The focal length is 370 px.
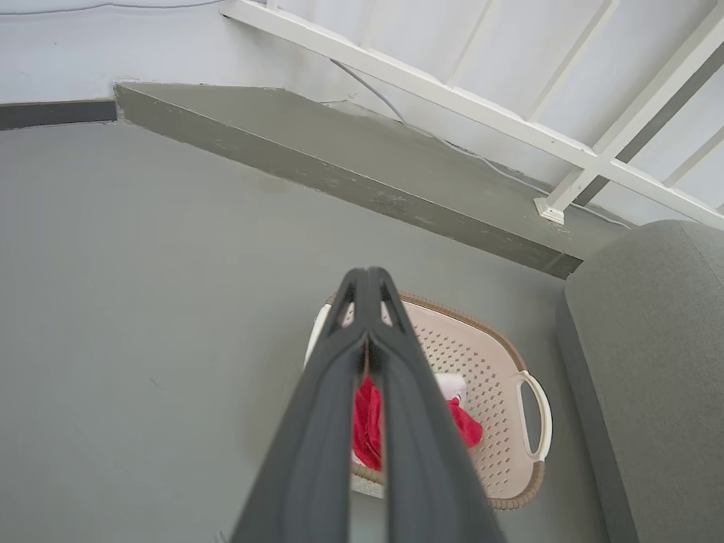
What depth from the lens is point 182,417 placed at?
0.440 m

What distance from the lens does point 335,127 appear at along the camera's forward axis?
85.1cm

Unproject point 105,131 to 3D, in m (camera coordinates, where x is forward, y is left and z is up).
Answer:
(0.676, 0.493, 0.269)

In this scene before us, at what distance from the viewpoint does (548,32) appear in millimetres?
791

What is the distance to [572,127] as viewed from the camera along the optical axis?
0.947 metres

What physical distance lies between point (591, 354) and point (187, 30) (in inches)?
35.55

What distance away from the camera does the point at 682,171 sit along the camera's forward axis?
83.5cm

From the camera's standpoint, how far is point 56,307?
461 millimetres

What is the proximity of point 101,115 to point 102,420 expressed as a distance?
586 millimetres

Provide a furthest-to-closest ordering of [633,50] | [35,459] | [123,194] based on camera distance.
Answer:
[633,50], [123,194], [35,459]

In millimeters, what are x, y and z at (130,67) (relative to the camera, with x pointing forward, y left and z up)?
(649, 430, 380)

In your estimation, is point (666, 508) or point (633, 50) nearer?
point (666, 508)

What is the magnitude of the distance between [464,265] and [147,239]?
23.96 inches

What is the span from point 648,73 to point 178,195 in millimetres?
1054

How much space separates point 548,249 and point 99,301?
2.838 feet

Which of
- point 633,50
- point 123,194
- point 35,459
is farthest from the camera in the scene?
point 633,50

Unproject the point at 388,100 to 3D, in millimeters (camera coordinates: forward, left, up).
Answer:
(970, -70, 458)

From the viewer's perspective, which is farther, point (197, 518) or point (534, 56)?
point (534, 56)

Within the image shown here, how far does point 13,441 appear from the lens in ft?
1.196

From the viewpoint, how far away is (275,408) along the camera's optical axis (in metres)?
0.484

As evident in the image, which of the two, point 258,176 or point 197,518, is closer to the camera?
point 197,518

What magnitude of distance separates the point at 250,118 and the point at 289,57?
0.658 ft

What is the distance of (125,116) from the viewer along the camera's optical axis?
70.0 cm
